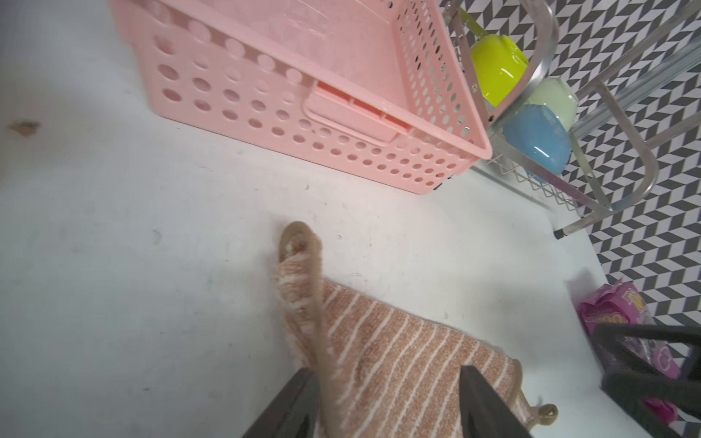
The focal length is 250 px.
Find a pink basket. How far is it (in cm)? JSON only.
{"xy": [332, 83], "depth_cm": 14.0}
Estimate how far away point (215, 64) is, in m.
0.132
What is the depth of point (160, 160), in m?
0.157
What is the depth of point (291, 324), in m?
0.148
